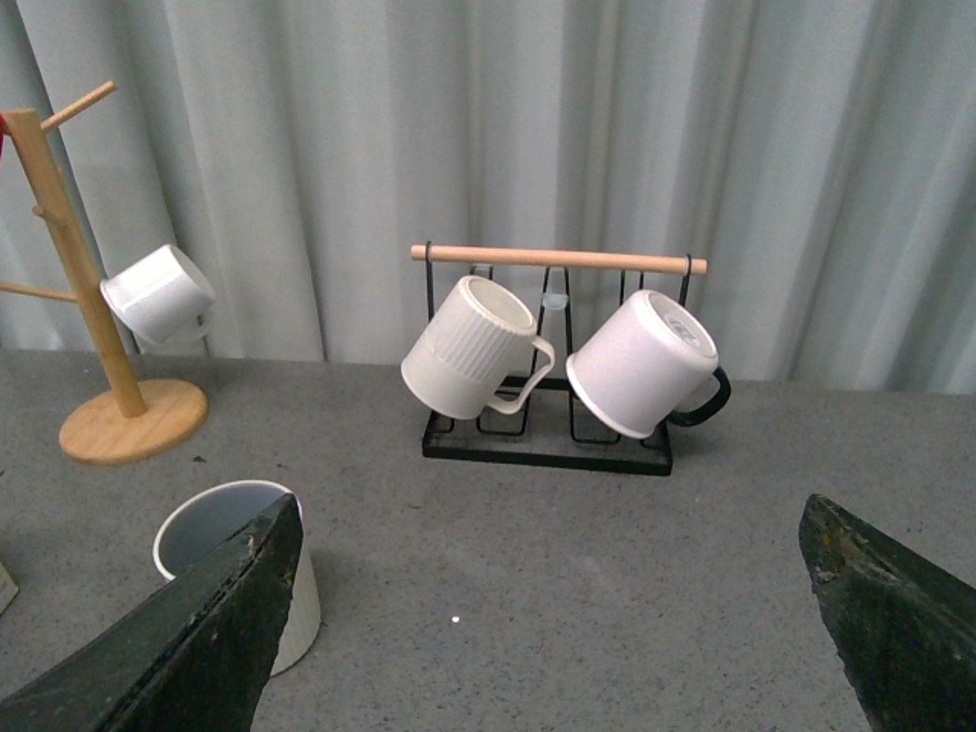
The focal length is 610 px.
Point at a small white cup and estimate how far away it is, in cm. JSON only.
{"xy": [157, 296], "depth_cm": 52.7}
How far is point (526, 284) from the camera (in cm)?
56.8
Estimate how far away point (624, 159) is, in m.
0.606
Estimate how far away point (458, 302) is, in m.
0.478
